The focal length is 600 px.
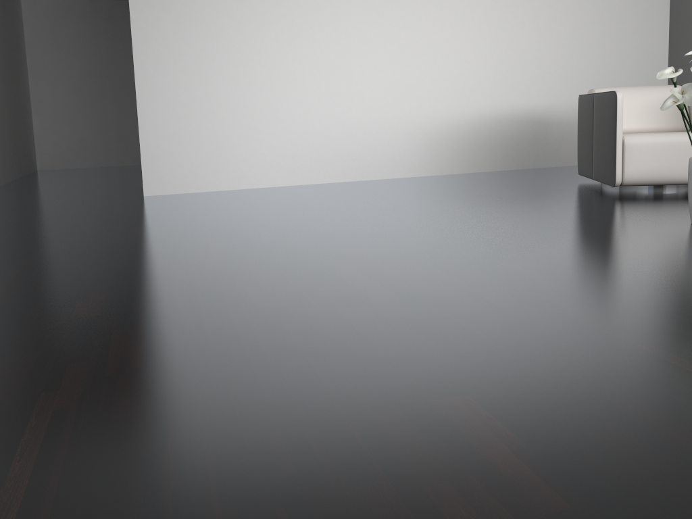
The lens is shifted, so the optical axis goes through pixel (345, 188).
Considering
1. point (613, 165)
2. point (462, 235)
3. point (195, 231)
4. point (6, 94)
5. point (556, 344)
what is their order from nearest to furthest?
point (556, 344) < point (462, 235) < point (195, 231) < point (613, 165) < point (6, 94)

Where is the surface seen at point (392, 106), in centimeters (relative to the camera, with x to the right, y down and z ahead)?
(41, -72, 524)

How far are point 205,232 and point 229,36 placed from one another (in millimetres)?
2260

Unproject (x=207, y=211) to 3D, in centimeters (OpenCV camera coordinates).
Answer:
(-87, 15, 375)

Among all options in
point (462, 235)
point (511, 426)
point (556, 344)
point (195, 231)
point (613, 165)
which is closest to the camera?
point (511, 426)

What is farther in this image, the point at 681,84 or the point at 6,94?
the point at 681,84

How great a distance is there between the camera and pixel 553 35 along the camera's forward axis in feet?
18.6

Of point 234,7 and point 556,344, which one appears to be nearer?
point 556,344

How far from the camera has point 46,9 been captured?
7.87 meters

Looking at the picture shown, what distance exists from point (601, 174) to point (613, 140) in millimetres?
328

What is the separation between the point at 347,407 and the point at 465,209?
2.41 metres

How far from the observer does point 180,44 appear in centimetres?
464

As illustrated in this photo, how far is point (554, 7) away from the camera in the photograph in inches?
222

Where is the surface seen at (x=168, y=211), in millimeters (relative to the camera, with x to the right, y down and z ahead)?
(-1129, 151, 3787)

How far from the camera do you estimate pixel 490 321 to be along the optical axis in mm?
1583

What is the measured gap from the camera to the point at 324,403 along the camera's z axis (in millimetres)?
1159

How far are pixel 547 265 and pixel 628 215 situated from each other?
1.17 m

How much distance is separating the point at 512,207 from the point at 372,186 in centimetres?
152

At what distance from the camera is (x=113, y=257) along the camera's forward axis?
8.31 ft

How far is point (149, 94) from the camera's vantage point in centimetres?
461

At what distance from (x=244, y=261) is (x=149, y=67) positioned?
2.76 meters

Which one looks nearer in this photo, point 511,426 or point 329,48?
point 511,426

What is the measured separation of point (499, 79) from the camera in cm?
554
